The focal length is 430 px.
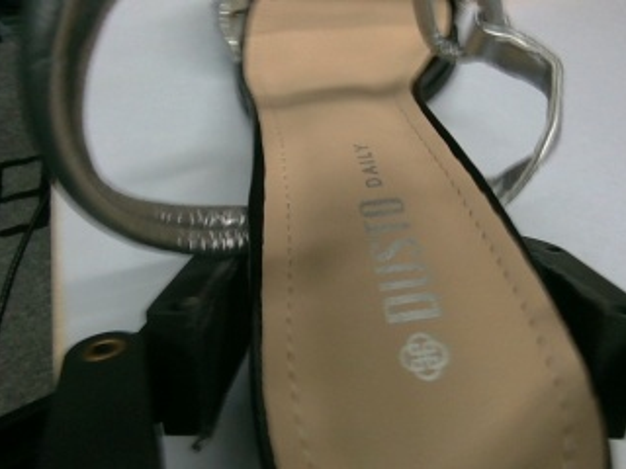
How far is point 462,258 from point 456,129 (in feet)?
0.32

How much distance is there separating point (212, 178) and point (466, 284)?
10.5cm

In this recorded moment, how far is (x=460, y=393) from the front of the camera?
5.9 cm

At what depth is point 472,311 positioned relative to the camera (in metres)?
0.07

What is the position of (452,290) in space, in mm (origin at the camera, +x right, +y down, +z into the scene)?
(23, 9, 70)

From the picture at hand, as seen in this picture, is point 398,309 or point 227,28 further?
point 227,28

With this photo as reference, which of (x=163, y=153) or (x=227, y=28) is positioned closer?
(x=163, y=153)

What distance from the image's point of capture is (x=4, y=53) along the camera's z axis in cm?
118.1

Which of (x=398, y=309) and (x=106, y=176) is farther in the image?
(x=106, y=176)

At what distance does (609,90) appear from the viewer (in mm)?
162

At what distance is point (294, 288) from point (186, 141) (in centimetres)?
10.5

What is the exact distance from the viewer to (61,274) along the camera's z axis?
13.9 cm

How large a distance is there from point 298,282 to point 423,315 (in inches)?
0.86

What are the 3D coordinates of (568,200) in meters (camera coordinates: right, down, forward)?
(0.089, -0.012, 0.141)

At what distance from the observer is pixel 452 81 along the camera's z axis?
0.549 feet

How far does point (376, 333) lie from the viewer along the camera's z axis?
0.217ft

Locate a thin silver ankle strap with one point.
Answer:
(161, 221)

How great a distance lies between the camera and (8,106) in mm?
1096
